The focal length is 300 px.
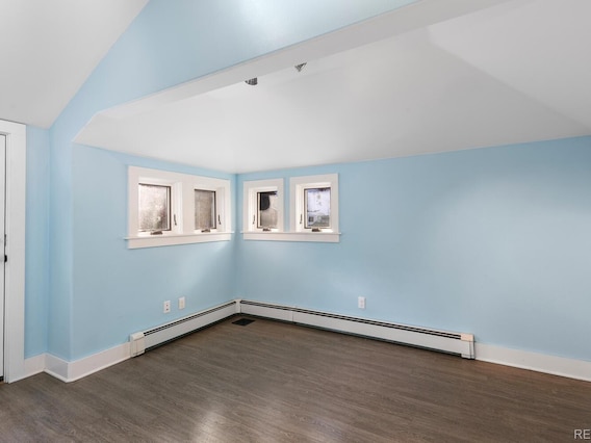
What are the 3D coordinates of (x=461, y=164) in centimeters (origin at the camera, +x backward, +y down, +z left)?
(-281, -55, -162)

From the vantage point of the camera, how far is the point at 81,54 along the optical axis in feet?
7.15

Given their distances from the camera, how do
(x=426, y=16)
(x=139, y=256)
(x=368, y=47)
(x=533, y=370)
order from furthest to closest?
1. (x=139, y=256)
2. (x=533, y=370)
3. (x=368, y=47)
4. (x=426, y=16)

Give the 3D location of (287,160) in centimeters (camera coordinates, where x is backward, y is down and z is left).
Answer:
(-357, -73, 9)

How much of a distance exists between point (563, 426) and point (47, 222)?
4.25 meters

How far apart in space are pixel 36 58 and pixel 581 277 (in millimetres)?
4460

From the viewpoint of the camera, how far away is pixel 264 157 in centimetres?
356

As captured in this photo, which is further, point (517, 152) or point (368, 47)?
point (517, 152)

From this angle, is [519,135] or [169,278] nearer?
[519,135]

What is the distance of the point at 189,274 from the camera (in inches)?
144

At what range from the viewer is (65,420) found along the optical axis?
80.6 inches

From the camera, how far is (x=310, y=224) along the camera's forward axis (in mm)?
3862

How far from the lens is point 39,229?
8.97 feet

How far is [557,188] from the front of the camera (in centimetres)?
243

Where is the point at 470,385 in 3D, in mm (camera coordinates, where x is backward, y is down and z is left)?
(-2288, 1299, -1394)

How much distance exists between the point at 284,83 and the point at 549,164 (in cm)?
235

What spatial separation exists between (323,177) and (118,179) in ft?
7.10

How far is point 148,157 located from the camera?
10.5ft

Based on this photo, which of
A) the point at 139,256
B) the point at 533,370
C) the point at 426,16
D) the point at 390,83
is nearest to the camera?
the point at 426,16

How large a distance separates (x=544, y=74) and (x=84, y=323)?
153 inches

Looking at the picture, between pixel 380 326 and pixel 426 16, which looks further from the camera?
pixel 380 326

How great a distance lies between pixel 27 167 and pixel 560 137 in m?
4.56

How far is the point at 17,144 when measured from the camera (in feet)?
8.49
